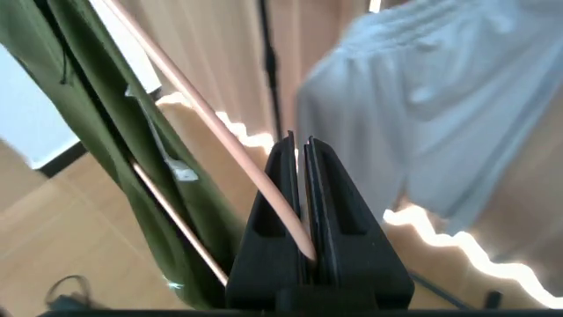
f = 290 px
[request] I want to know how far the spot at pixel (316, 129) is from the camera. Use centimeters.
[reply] 41
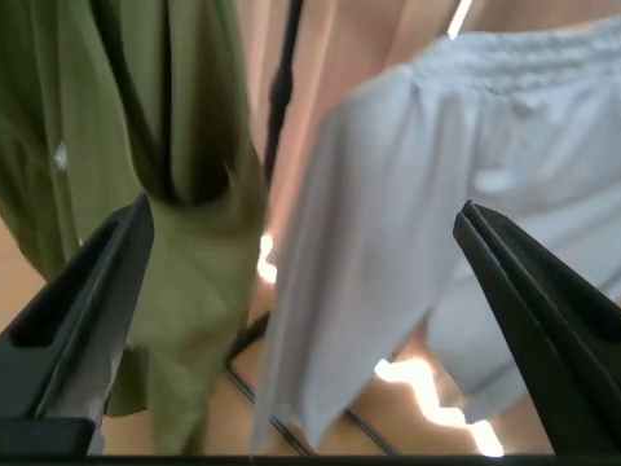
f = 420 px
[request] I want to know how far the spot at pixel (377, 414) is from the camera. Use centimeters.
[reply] 108
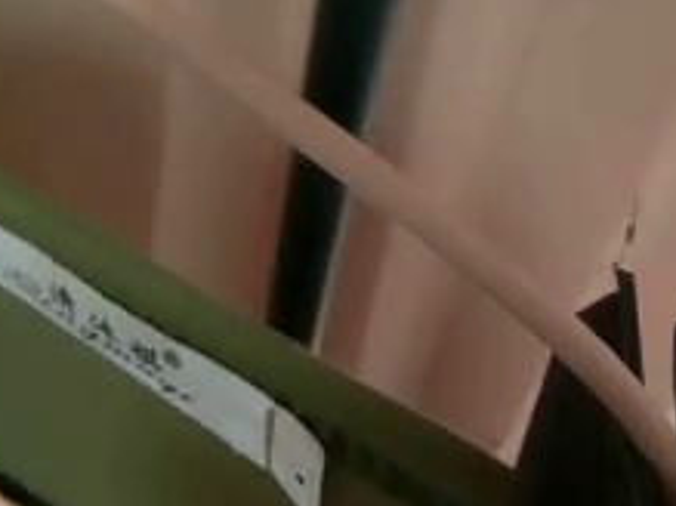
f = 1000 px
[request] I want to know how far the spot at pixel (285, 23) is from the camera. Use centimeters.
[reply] 65
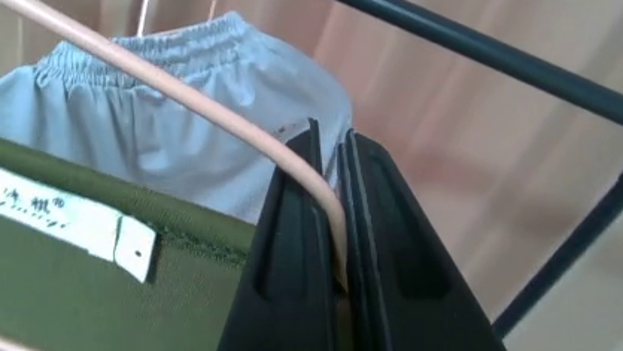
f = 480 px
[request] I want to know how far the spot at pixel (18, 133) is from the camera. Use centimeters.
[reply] 38
